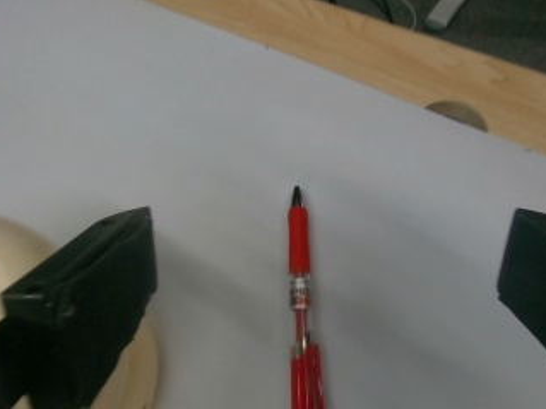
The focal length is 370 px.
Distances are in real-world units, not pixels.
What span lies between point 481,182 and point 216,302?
6.88 inches

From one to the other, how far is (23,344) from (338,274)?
166 mm

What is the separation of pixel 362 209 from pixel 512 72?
19.1cm

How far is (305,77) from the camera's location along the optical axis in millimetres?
277

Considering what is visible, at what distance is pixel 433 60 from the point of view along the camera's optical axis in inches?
11.93

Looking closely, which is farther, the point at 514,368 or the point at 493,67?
the point at 493,67

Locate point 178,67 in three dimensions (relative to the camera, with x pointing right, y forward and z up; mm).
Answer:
(-73, 293, 107)

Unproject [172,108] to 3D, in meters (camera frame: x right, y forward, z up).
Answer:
(-0.073, 0.272, 0.070)

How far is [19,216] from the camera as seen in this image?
0.239m

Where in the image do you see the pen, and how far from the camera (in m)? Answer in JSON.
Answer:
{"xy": [300, 281], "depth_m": 0.194}

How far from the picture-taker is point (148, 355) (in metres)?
0.187

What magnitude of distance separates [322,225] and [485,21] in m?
1.368

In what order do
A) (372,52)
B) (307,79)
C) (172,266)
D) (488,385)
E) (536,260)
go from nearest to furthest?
(536,260), (488,385), (172,266), (307,79), (372,52)

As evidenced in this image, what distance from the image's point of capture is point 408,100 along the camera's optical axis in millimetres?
285

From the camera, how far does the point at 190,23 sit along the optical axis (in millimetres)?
318

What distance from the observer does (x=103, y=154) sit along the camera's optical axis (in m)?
0.257

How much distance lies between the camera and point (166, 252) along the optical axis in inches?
8.64

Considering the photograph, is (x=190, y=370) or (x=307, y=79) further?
(x=307, y=79)
